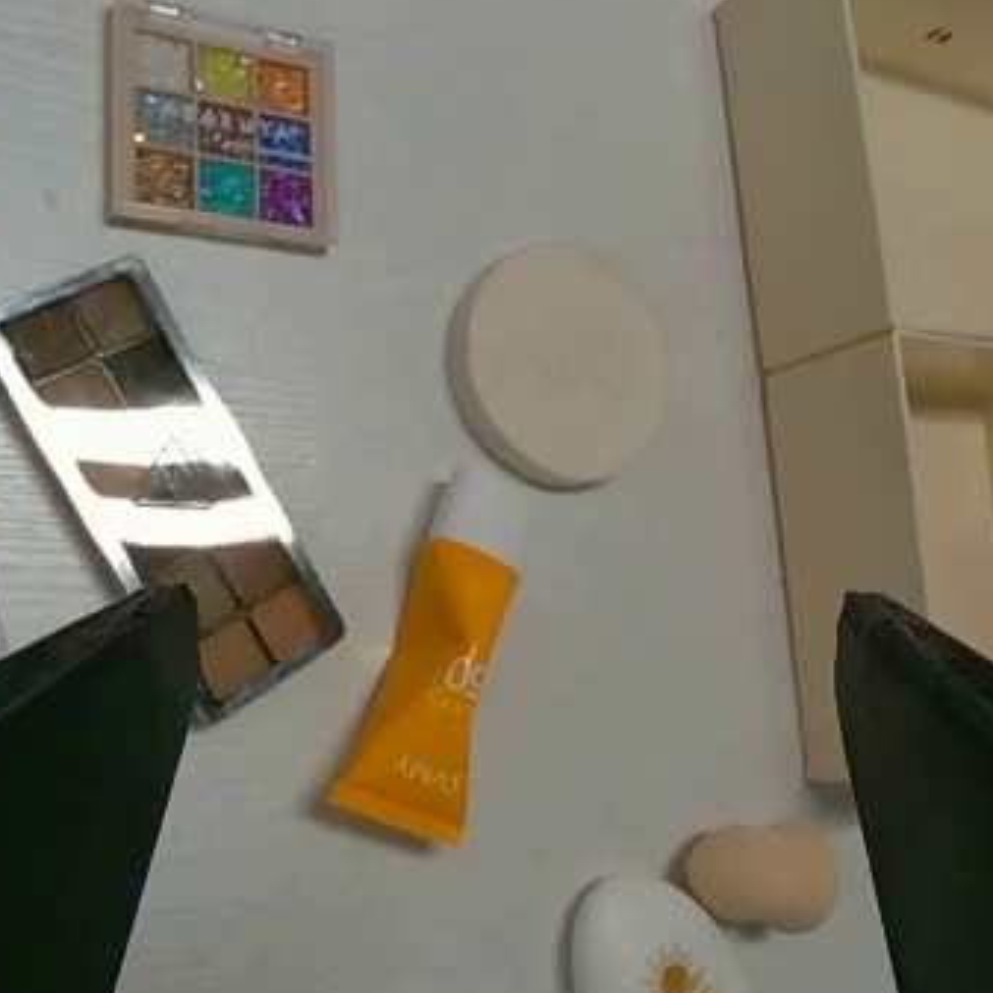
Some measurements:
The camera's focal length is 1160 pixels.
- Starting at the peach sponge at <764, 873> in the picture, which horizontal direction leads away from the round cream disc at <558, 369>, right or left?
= right
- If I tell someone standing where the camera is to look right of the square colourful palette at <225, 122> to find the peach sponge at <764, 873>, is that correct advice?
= yes
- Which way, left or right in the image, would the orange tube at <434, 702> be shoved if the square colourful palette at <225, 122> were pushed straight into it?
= right
